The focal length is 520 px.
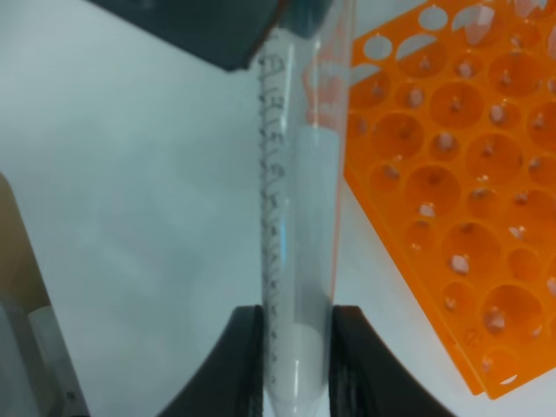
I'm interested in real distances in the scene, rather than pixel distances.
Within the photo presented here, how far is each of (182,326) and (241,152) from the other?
0.408 feet

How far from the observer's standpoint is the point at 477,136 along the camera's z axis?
293 millimetres

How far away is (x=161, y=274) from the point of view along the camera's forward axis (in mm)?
349

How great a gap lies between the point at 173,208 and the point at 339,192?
11.5 cm

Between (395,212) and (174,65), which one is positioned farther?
(174,65)

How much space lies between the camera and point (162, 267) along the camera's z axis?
0.350 metres

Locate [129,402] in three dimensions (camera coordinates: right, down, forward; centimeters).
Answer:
(-9.1, 11.8, 32.8)

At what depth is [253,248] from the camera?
0.345m

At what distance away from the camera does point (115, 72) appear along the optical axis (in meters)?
0.401

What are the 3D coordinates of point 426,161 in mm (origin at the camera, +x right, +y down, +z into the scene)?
(83, -28, 292)

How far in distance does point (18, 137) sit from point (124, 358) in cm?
18.7

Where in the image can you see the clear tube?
[300,218]

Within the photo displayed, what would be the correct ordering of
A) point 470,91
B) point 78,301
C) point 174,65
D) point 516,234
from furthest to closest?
point 174,65 > point 78,301 > point 470,91 > point 516,234

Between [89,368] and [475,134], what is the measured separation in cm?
25.1

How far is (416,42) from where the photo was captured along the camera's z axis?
333mm

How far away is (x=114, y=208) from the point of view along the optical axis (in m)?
0.368

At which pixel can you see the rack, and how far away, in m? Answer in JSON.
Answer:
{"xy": [452, 174], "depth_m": 0.288}

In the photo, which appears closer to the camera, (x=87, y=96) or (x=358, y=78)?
(x=358, y=78)

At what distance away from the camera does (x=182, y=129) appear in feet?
1.242
